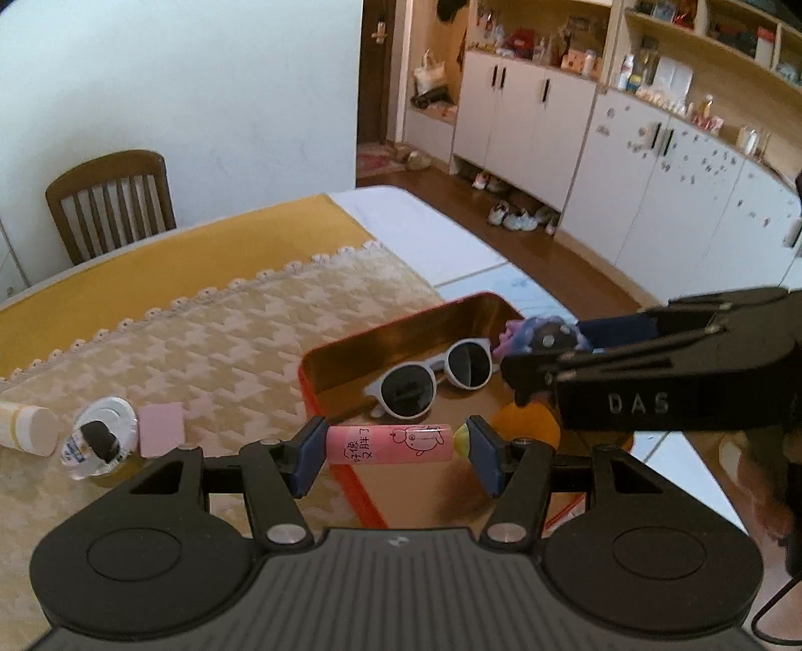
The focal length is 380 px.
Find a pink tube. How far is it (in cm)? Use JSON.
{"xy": [391, 442], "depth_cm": 14.2}
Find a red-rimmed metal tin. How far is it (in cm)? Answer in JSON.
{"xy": [401, 325], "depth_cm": 28.8}
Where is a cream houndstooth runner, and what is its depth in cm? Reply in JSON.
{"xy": [211, 340], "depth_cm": 33.5}
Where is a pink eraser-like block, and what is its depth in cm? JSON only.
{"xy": [160, 428], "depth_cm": 24.3}
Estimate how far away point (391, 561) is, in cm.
5.1
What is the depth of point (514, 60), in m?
1.67
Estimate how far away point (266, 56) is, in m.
0.85
